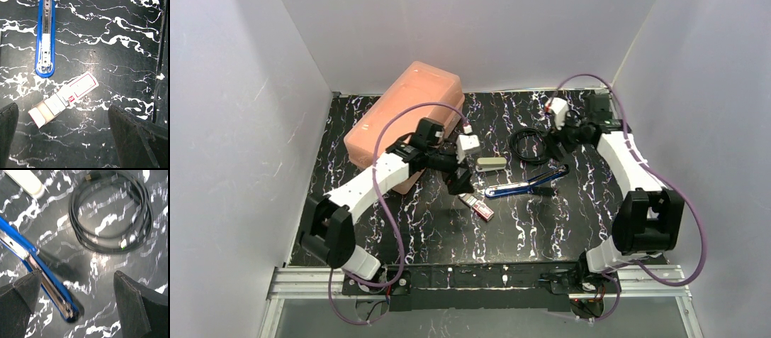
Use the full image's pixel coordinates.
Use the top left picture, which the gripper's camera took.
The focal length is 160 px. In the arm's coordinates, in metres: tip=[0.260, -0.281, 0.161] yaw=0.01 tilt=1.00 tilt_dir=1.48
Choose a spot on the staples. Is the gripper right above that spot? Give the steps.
Staples: pixel (65, 99)
Spot straight below the gripper: (52, 105)
Gap right in the picture ≈ 0.022 m
Gap up in the picture ≈ 0.012 m
Picture right, in the arm's axes = (cos(yaw), sin(yaw)) = (cos(0.01), sin(0.01)) = (1.000, 0.010)
Picture up, in the arm's axes = (-sin(yaw), cos(yaw)) = (-0.010, 1.000)
Move = gap right × picture right + gap up × picture up = 0.022 × (1.000, 0.010) + 0.012 × (-0.010, 1.000) = (0.022, 0.012) m
Goal = tip + move = (0.260, -0.281) + (0.022, 0.012) = (0.282, -0.269) m
Distance to move = √(0.022² + 0.012²) = 0.025 m
Lined up (within 0.02 m)? 0.025 ≥ 0.02, so no
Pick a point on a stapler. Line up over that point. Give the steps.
Stapler: pixel (45, 39)
Spot straight below the gripper: (52, 105)
Gap right in the picture ≈ -0.014 m
Gap up in the picture ≈ 0.115 m
Picture right, in the arm's axes = (cos(yaw), sin(yaw)) = (cos(0.01), sin(0.01)) = (1.000, 0.010)
Picture up, in the arm's axes = (-sin(yaw), cos(yaw)) = (-0.010, 1.000)
Move = gap right × picture right + gap up × picture up = -0.014 × (1.000, 0.010) + 0.115 × (-0.010, 1.000) = (-0.015, 0.115) m
Goal = tip + move = (0.260, -0.281) + (-0.015, 0.115) = (0.245, -0.166) m
Distance to move = √((-0.015)² + 0.115²) = 0.116 m
Already lined up (within 0.02 m)? 0.116 ≥ 0.02, so no
